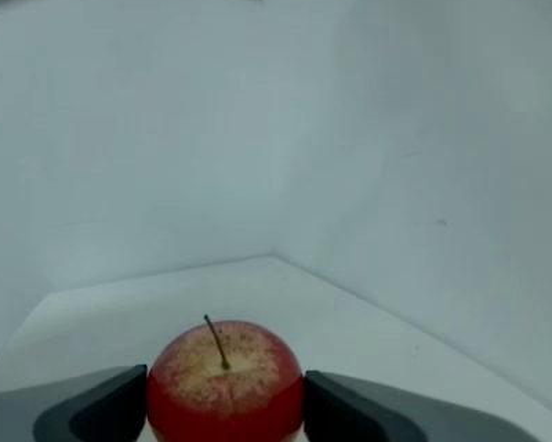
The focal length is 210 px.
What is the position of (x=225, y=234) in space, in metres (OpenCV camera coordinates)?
(-0.135, 0.033, 0.554)

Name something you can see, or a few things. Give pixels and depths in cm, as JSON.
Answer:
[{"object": "red apple", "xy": [224, 398], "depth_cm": 5.4}]

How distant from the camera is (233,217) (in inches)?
22.12

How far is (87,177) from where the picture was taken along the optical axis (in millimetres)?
341

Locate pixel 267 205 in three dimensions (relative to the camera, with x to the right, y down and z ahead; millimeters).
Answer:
(-25, -46, 617)

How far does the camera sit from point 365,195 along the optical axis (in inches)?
14.98

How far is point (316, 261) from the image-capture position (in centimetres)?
48.8

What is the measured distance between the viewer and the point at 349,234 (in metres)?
0.41

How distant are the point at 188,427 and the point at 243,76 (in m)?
0.68

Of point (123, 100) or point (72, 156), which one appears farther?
point (123, 100)

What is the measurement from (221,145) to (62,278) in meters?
0.51

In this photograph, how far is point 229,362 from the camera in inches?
2.71

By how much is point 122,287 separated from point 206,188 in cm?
31.0

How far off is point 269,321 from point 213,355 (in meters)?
0.24

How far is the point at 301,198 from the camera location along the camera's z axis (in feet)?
1.71

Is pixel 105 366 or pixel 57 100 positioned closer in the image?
pixel 105 366

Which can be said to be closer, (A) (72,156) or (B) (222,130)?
(A) (72,156)

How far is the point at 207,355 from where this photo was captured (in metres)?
0.07
